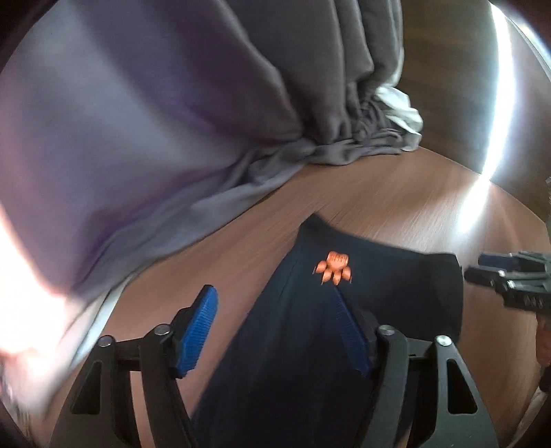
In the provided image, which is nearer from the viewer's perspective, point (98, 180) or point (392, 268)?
point (98, 180)

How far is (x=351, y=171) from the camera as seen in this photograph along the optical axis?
1.211ft

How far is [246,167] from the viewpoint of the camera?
14.08 inches

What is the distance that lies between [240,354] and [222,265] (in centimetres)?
12.8

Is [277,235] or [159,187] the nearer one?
[159,187]

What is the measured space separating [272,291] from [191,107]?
26.5 centimetres

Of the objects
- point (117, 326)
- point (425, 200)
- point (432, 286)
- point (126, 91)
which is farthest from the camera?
point (425, 200)

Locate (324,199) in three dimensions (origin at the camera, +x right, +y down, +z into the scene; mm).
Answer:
(80, -52, 324)

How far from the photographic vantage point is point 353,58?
0.707ft

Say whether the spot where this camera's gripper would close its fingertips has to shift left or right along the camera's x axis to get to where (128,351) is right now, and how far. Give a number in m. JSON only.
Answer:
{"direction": "left", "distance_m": 0.059}

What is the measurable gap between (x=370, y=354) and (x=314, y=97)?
0.329 meters

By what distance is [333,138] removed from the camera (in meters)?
0.363

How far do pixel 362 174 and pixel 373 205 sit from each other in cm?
9.2

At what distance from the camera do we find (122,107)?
0.138 metres

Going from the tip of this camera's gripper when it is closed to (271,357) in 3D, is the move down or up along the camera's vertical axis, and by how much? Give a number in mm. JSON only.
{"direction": "down", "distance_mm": 73}

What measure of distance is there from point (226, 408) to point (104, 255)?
0.810 feet

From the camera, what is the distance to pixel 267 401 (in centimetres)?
12.8

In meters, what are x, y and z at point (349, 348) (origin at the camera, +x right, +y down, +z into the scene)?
(0.033, 0.051, 0.078)

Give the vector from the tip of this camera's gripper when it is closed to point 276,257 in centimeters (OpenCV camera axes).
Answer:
(0.4, -0.3, 13.1)

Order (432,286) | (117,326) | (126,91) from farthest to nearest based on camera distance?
1. (117,326)
2. (432,286)
3. (126,91)

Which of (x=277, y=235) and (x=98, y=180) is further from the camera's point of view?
(x=277, y=235)

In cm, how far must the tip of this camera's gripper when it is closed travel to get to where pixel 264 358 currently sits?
7.9

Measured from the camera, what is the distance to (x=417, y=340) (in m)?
0.065

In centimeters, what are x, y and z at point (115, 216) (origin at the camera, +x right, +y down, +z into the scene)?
(-18.2, -1.7, 19.2)

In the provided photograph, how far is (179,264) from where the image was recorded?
10.93 inches

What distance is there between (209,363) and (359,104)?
0.489 m

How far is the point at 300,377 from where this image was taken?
0.143 metres
